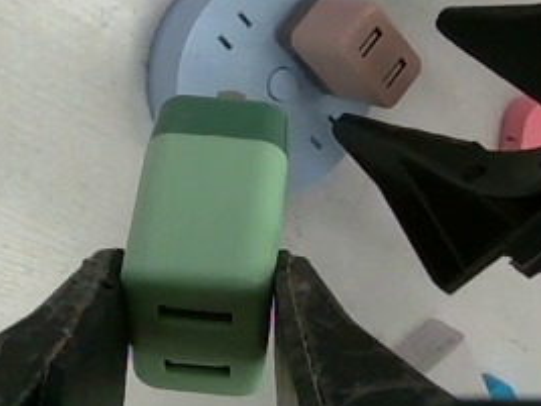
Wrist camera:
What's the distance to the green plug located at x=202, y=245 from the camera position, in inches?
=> It's about 5.2 inches away.
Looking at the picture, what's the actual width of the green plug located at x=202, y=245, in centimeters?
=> About 2.5 centimeters.
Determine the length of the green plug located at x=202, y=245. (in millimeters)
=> 55 millimeters.
